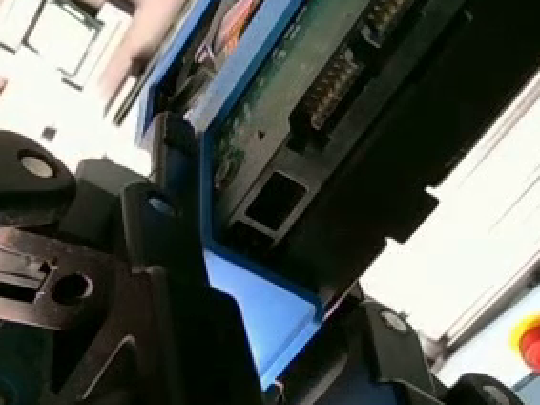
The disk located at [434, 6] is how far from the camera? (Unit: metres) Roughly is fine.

0.12 m

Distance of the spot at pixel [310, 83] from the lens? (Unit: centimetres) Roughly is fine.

13 cm

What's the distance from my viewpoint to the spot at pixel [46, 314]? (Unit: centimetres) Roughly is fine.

11 cm

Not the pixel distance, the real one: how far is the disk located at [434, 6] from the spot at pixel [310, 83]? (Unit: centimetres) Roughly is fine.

2 cm

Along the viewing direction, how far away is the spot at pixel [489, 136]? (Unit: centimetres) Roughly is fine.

49 cm

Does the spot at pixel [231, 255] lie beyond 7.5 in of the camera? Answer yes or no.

No

